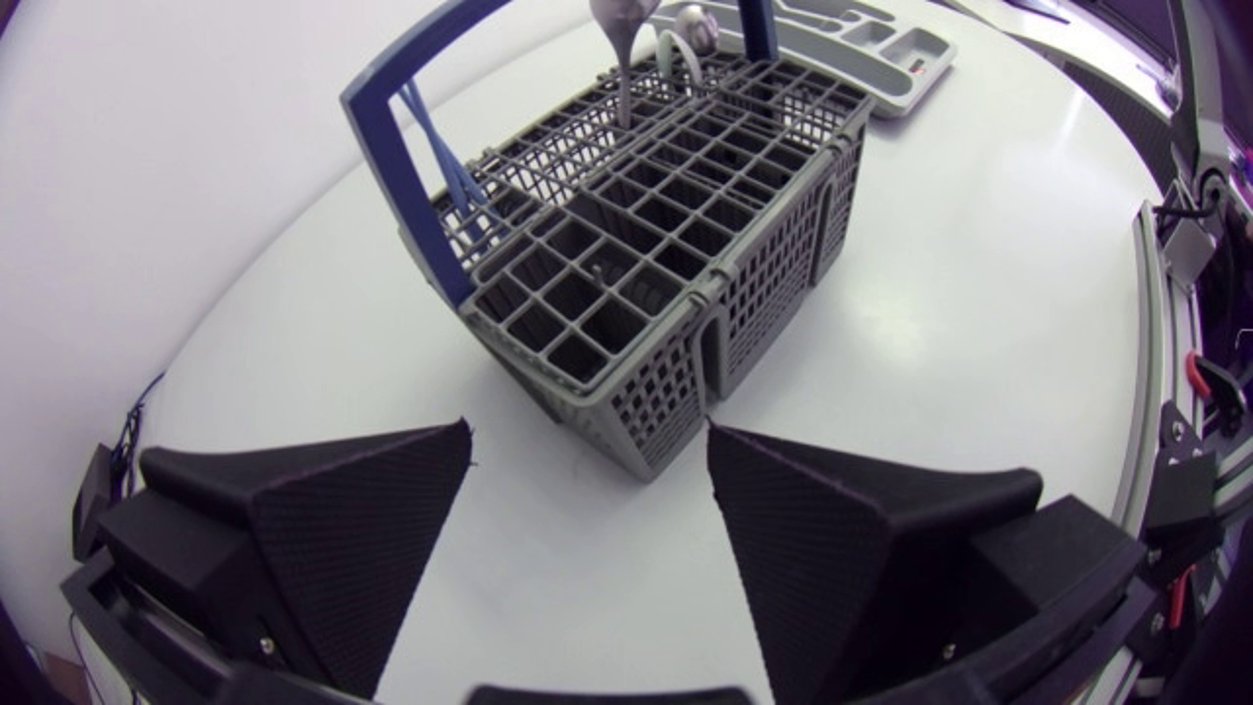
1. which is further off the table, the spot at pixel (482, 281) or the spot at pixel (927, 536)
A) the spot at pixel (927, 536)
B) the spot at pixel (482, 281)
A
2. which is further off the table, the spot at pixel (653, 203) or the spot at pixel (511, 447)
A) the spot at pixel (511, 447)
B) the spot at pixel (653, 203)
B
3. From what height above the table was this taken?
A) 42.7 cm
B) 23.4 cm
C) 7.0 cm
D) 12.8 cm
B
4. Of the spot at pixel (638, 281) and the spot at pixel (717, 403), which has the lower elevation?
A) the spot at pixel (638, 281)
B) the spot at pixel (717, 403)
B
